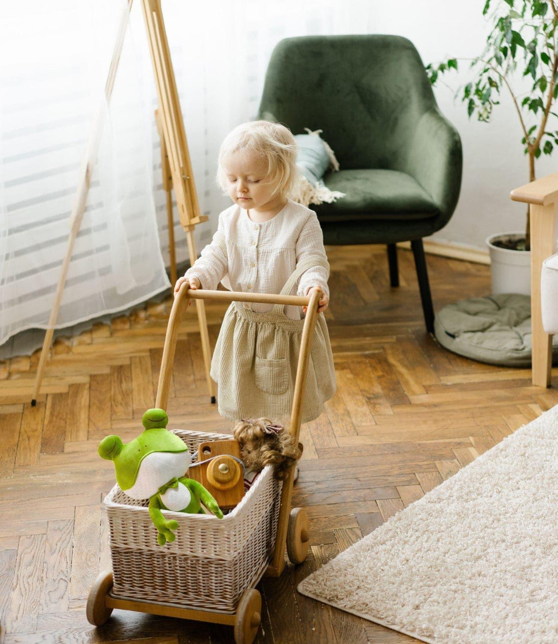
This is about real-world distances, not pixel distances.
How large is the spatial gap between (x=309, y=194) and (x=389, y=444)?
84 cm

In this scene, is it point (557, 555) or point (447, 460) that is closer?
point (557, 555)

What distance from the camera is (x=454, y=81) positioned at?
127 inches

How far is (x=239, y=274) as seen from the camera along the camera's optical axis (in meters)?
1.75

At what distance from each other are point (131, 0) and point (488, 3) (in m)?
1.25

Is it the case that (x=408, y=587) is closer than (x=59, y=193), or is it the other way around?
(x=408, y=587)

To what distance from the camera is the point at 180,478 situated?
1.40 meters

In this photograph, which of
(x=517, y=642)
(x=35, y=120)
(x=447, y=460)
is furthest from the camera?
(x=35, y=120)

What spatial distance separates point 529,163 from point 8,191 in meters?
1.92

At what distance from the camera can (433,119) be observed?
2.66 meters

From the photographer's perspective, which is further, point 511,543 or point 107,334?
point 107,334

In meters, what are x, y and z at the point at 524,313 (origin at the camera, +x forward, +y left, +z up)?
(2.70, -0.83, 0.03)

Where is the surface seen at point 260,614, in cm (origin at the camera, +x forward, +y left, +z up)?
(150, 3, -55)

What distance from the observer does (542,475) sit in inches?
74.6

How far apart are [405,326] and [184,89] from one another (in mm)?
1148

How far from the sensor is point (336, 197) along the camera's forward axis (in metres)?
2.52

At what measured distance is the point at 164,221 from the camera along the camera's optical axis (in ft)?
9.83

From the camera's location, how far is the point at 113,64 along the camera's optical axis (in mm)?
2082

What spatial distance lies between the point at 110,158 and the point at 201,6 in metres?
0.65

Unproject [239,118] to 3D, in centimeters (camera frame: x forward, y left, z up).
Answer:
(300, 15, 76)

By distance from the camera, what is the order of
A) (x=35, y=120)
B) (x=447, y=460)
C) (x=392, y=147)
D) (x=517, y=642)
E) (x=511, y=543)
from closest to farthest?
(x=517, y=642) → (x=511, y=543) → (x=447, y=460) → (x=35, y=120) → (x=392, y=147)

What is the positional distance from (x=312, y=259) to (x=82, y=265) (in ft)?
4.08

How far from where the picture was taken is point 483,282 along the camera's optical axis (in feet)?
10.3
